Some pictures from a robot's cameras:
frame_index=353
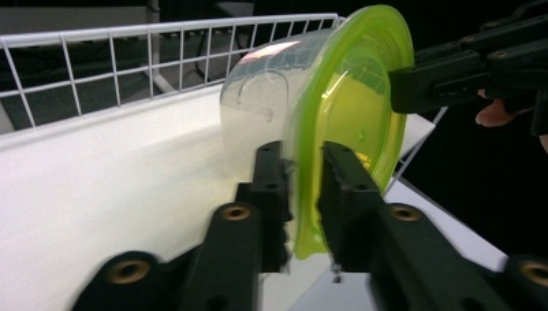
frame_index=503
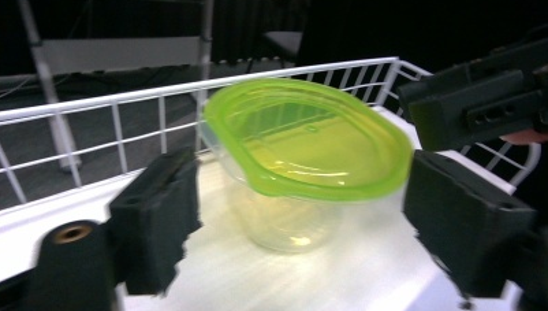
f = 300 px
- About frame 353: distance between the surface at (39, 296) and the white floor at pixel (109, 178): 6.4 cm
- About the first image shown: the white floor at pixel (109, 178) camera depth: 16.3 cm
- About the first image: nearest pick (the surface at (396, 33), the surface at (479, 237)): the surface at (396, 33)
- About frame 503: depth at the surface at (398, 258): 17.5 cm
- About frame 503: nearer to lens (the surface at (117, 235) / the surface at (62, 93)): the surface at (117, 235)
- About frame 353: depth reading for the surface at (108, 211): 14.9 cm
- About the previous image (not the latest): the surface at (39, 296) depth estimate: 11.6 cm
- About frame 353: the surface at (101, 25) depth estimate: 141.0 cm
